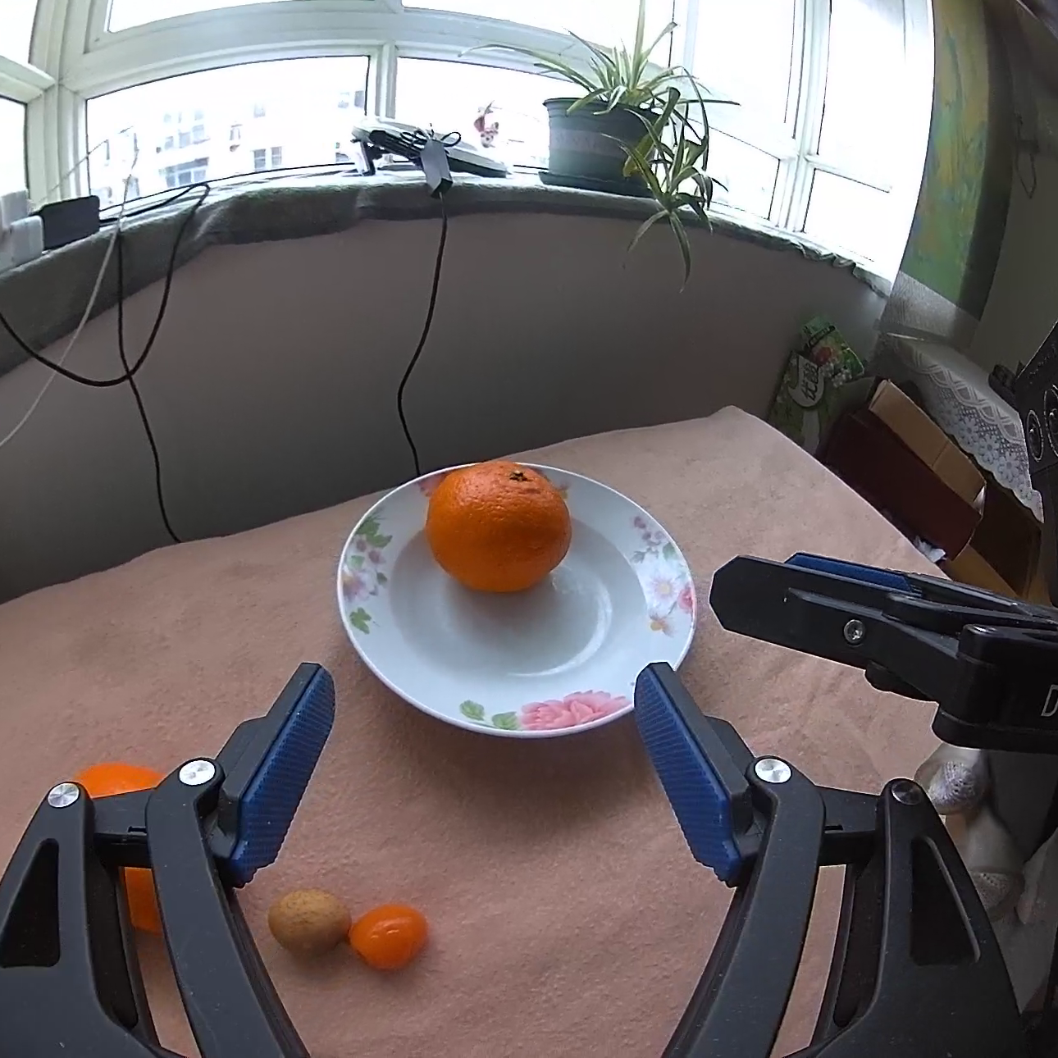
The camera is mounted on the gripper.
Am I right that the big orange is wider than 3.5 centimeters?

yes

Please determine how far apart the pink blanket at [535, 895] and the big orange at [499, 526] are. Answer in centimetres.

16.5 centimeters

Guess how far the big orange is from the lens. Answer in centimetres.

23.9 centimeters

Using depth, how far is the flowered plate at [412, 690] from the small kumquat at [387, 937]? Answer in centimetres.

10.1 centimeters

